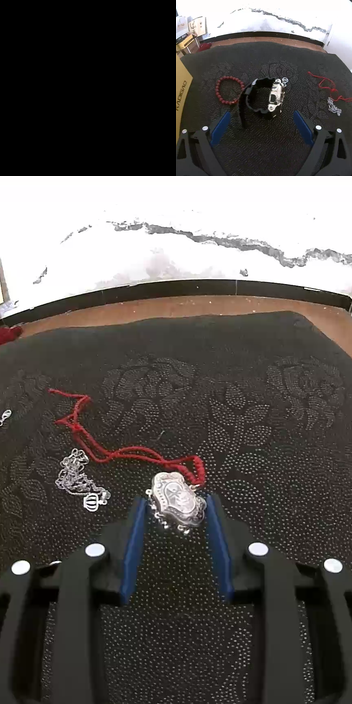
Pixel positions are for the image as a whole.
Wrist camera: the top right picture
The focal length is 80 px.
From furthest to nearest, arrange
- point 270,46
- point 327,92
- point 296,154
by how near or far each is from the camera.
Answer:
1. point 270,46
2. point 327,92
3. point 296,154

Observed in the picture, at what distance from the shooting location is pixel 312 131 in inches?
2.51

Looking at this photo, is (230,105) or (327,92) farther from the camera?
(327,92)

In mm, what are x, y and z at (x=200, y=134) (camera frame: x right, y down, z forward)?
(-60, 44, 52)

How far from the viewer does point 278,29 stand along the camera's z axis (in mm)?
1107

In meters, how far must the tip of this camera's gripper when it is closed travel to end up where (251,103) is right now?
0.022

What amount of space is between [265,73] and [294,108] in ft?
0.311

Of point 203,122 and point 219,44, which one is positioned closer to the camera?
point 203,122

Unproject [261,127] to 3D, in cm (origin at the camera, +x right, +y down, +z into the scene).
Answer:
(-0.4, 6.3, 12.1)

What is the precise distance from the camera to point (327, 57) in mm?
258

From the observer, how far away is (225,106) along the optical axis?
13.6 cm

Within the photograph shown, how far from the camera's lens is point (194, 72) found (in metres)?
0.178

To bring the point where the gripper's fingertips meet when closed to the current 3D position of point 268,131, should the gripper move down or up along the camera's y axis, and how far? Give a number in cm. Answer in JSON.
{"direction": "down", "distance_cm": 3.4}

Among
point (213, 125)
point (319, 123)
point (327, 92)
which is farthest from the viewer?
point (327, 92)

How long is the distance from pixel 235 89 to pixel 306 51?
0.875 feet

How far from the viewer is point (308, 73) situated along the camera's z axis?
191 mm

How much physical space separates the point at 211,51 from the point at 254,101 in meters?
0.239

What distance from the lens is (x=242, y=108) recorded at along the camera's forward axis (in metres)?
0.133

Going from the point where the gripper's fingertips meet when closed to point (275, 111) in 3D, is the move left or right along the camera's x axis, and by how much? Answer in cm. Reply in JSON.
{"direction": "right", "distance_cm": 2.0}

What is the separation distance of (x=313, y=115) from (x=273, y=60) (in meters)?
0.158

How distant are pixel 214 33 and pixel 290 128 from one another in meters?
1.631

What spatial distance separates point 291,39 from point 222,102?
1.517 metres

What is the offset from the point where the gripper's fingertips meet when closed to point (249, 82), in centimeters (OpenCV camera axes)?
(-2.5, -4.5, 3.5)

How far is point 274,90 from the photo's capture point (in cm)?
10.9

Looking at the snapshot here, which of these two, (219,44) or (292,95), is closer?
(292,95)

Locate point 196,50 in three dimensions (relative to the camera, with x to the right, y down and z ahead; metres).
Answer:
(-1.075, -0.612, 0.907)

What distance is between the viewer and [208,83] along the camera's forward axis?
160mm
